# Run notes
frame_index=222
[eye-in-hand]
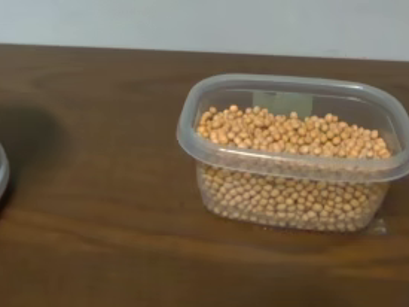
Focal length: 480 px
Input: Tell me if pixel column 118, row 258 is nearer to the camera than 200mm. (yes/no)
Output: No.
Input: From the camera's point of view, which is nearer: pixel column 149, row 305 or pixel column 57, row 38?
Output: The closer one is pixel column 149, row 305.
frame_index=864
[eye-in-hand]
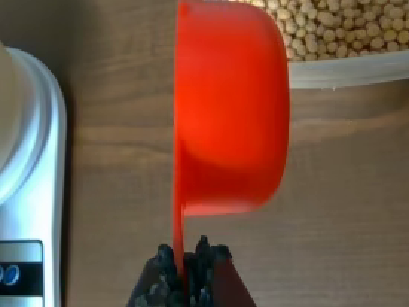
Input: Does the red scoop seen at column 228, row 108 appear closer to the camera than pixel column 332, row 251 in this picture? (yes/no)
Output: Yes.
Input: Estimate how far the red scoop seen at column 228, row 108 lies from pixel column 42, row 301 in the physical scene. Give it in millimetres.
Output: That's roughly 294mm.
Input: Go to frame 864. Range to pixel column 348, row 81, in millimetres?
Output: Roughly 254mm from the viewpoint.
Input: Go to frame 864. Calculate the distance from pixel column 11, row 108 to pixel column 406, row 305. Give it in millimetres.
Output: That's roughly 272mm.
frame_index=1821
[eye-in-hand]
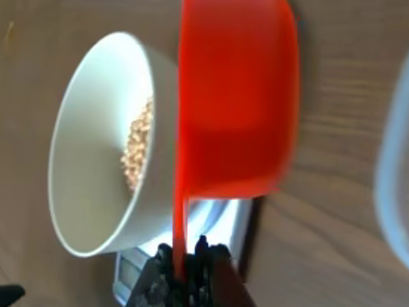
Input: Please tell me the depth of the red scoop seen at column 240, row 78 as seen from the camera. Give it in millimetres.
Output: That's 104mm.
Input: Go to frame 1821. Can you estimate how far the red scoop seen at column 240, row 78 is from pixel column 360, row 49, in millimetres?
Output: I'd say 232mm.
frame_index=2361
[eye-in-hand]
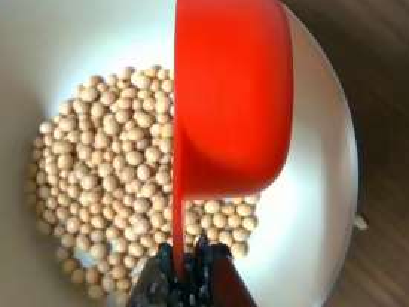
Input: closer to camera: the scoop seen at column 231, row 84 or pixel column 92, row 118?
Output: the scoop seen at column 231, row 84
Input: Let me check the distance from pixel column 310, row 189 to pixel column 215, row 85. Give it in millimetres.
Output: Estimated: 92mm.
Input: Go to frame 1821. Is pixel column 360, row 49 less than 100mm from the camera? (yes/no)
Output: No.
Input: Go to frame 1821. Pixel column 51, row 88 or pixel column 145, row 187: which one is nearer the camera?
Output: The nearer one is pixel column 145, row 187.
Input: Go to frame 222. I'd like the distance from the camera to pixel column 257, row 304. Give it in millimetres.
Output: Roughly 303mm.
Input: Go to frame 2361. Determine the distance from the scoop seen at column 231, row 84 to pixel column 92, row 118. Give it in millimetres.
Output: Somewhere around 141mm.
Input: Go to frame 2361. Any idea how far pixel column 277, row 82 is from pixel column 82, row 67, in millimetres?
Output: I'd say 149mm.
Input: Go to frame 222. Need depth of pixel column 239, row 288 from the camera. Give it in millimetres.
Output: Depth: 313mm.
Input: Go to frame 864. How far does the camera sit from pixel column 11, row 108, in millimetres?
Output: Roughly 317mm.
